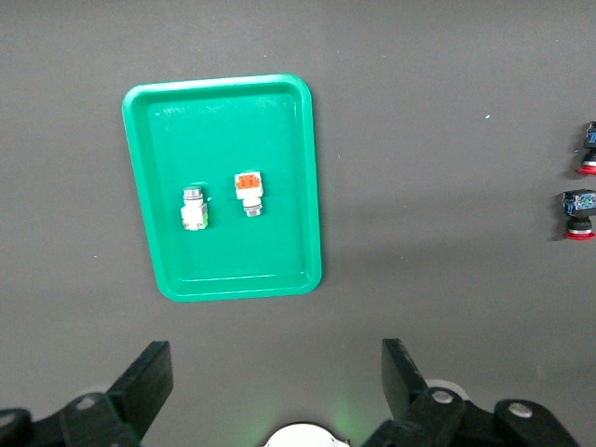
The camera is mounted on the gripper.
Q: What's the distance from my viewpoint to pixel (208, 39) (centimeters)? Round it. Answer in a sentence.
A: Pixel (208, 39) appears at a camera distance of 50 centimeters.
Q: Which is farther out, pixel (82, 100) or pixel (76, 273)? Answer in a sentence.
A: Out of pixel (82, 100) and pixel (76, 273), the one further from the camera is pixel (76, 273).
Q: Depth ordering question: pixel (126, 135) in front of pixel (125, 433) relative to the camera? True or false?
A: False.
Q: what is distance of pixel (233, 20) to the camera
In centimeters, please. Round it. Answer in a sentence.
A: Along the camera's viewing axis, pixel (233, 20) is 49 centimeters out.
